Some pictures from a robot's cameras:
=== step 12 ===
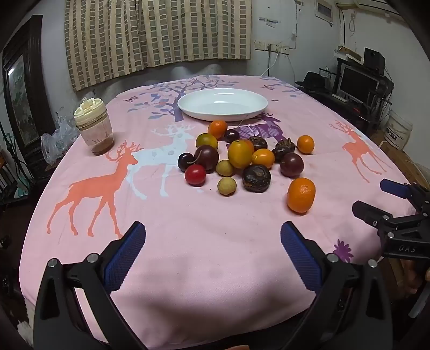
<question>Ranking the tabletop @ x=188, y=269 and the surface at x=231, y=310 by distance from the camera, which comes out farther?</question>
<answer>The tabletop @ x=188, y=269.</answer>
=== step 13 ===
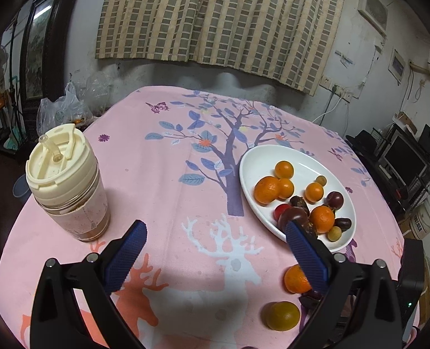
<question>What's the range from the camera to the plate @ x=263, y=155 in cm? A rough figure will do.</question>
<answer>34 centimeters.</answer>
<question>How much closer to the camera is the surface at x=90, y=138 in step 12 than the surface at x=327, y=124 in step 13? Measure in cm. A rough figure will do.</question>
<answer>80 centimeters.</answer>
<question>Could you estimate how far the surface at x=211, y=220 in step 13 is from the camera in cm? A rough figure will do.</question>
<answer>23 centimeters.</answer>
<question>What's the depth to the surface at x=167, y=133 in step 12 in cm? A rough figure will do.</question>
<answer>36 centimeters.</answer>
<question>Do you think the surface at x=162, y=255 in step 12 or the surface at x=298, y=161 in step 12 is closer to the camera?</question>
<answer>The surface at x=162, y=255 in step 12.</answer>
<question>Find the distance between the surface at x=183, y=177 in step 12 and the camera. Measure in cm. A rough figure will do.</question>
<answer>26 centimeters.</answer>
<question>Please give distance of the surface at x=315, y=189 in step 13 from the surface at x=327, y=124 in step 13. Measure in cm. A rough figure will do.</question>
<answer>115 centimeters.</answer>
